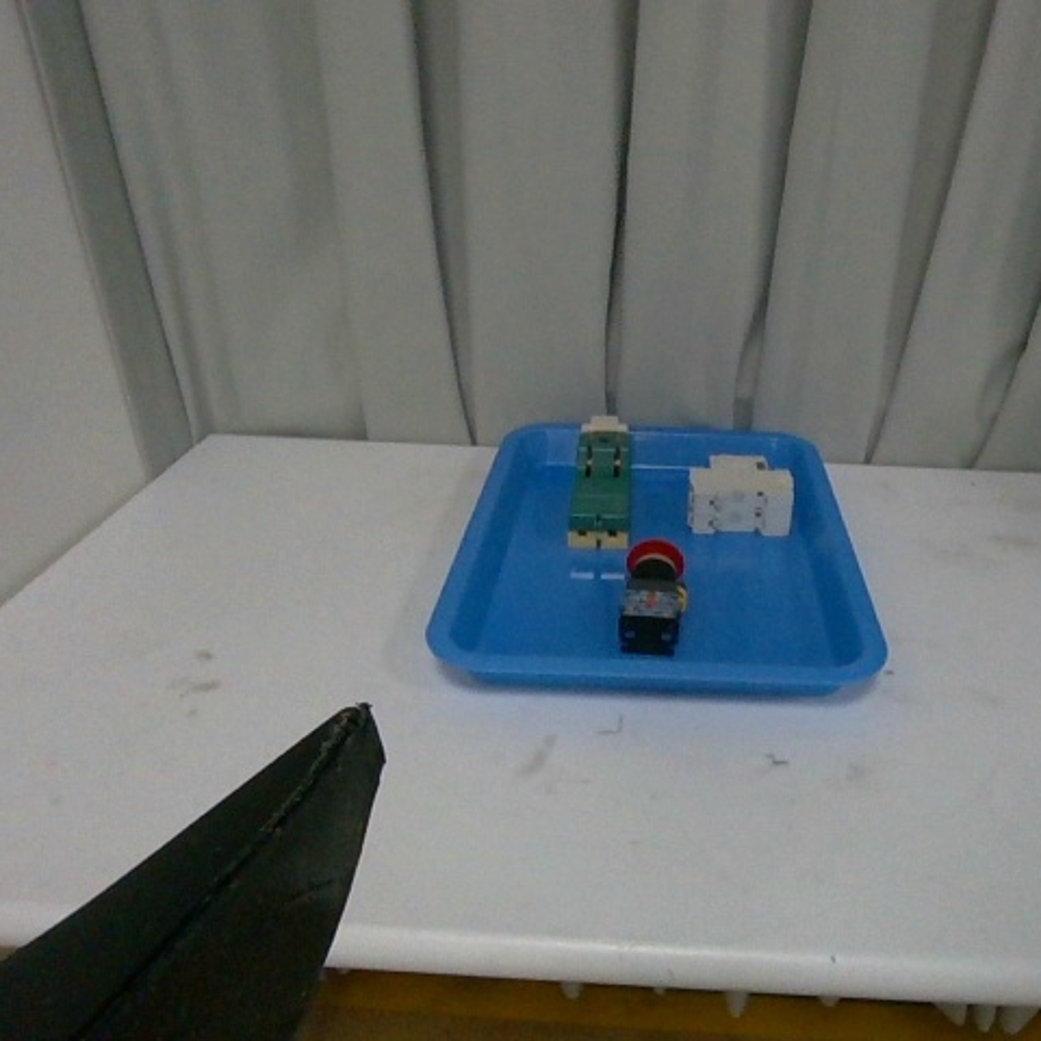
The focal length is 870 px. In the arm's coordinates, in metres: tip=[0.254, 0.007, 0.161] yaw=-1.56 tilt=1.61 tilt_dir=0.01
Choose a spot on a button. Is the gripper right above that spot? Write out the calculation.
Button: pixel (653, 597)
Going straight down, the gripper lands: below the picture
Offset right in the picture: about 0.008 m
Offset up in the picture: about 0.355 m
Picture right, in the arm's axes = (cos(yaw), sin(yaw)) = (cos(-1.56), sin(-1.56)) = (0.011, -1.000)
Picture up, in the arm's axes = (-sin(yaw), cos(yaw)) = (1.000, 0.011)
Move = offset right * picture right + offset up * picture up = 0.008 * (0.011, -1.000) + 0.355 * (1.000, 0.011) = (0.355, -0.004) m
New position = tip + move = (0.254, 0.007) + (0.355, -0.004) = (0.609, 0.003) m
Length of the move = sqrt(0.355^2 + (-0.004)^2) = 0.355 m
Lined up (within 0.02 m)? 0.355 >= 0.02, so no
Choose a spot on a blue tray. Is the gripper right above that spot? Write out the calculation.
Blue tray: pixel (515, 630)
Going straight down, the gripper lands: below the picture
Offset right in the picture: about -0.077 m
Offset up in the picture: about 0.367 m
Picture right, in the arm's axes = (cos(yaw), sin(yaw)) = (cos(-1.56), sin(-1.56)) = (0.011, -1.000)
Picture up, in the arm's axes = (-sin(yaw), cos(yaw)) = (1.000, 0.011)
Move = offset right * picture right + offset up * picture up = -0.077 * (0.011, -1.000) + 0.367 * (1.000, 0.011) = (0.366, 0.081) m
New position = tip + move = (0.254, 0.007) + (0.366, 0.081) = (0.620, 0.088) m
Length of the move = sqrt(0.366^2 + 0.081^2) = 0.375 m
Lined up (within 0.02 m)? 0.375 >= 0.02, so no
